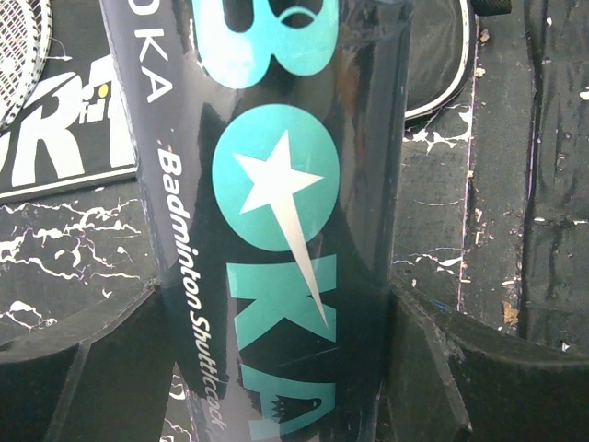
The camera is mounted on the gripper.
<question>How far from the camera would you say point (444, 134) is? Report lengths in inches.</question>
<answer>10.1 inches</answer>
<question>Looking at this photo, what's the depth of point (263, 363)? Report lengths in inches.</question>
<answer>3.6 inches</answer>
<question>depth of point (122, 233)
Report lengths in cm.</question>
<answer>32.6 centimeters</answer>
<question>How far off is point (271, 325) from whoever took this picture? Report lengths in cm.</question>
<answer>8.8 centimeters</answer>
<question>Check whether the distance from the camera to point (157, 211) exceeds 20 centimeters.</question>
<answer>No</answer>
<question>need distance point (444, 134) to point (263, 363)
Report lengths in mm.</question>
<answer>214 millimeters</answer>
